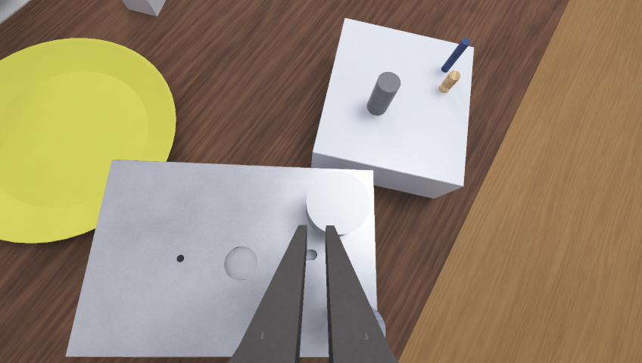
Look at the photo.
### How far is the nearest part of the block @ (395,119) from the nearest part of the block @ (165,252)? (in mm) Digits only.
14

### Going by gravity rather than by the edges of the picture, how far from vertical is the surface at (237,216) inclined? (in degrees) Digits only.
90

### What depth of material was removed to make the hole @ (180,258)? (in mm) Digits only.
8

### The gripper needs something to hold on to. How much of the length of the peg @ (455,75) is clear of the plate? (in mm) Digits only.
18

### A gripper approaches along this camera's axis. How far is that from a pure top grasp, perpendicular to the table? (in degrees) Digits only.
15

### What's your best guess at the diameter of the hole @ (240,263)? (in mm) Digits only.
19

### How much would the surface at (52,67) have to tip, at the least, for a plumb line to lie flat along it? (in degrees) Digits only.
71

